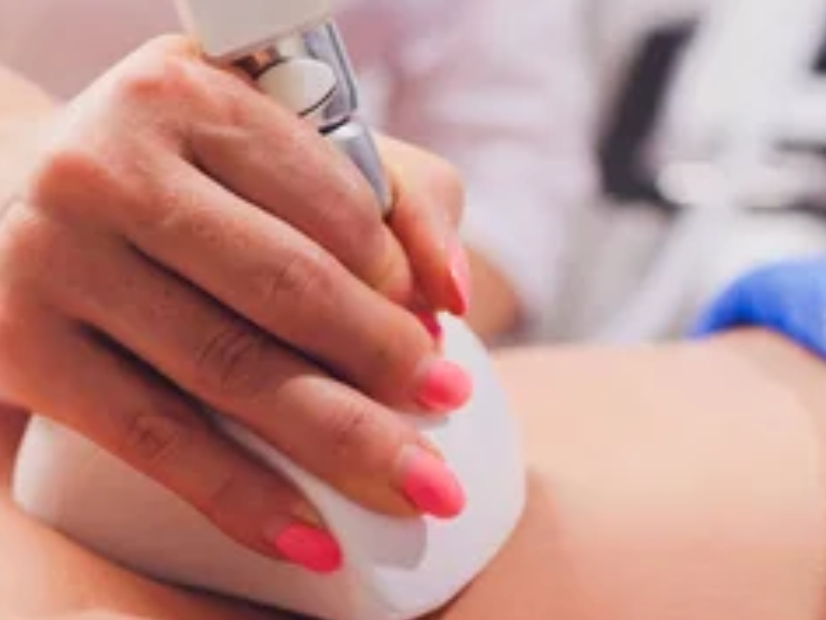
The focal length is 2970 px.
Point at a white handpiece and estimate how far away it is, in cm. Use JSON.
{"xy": [365, 537], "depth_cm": 81.6}
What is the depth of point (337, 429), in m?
0.800
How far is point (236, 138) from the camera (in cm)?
79.1
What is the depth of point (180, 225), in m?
0.790
